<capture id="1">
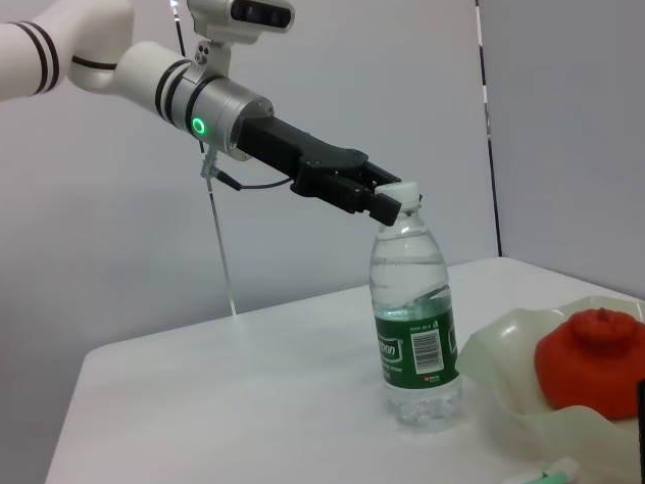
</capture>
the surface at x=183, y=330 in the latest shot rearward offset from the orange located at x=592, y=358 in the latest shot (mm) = 370
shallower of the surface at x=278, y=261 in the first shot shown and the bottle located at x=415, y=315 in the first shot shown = bottle located at x=415, y=315 in the first shot shown
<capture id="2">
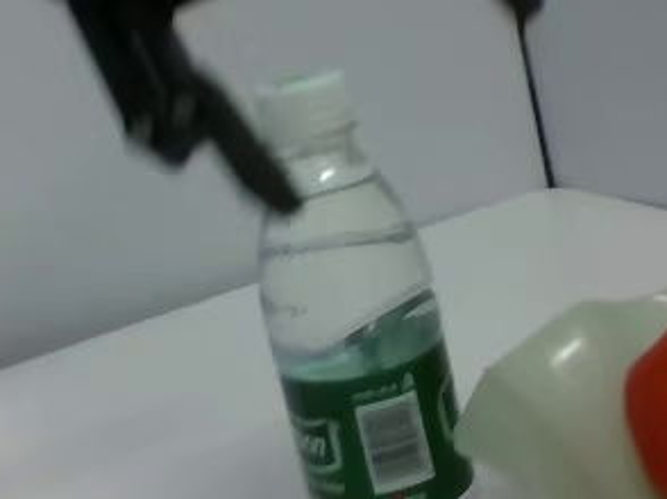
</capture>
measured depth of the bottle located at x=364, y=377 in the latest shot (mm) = 457
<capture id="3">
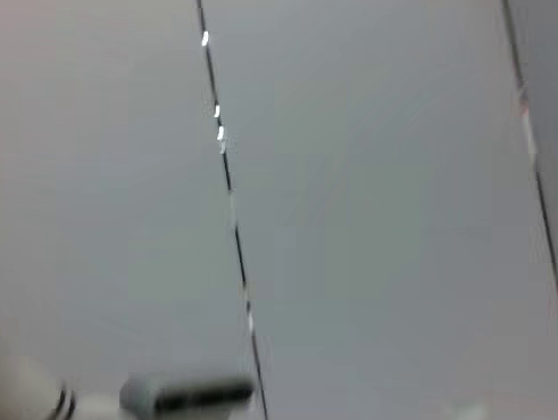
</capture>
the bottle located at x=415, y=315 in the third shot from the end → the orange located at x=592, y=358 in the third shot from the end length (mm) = 128
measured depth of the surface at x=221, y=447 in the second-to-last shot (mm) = 643
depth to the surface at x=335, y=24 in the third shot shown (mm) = 895
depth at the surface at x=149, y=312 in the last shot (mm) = 862
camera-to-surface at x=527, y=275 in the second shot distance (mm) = 779
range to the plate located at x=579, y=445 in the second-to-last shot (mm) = 508
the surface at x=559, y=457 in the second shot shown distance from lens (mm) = 495
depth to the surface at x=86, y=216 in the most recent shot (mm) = 858
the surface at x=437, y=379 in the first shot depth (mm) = 452
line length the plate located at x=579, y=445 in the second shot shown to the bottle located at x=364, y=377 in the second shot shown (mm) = 98
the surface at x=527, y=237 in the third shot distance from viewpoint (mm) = 900
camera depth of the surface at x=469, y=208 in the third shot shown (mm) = 896
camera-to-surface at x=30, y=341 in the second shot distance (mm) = 862
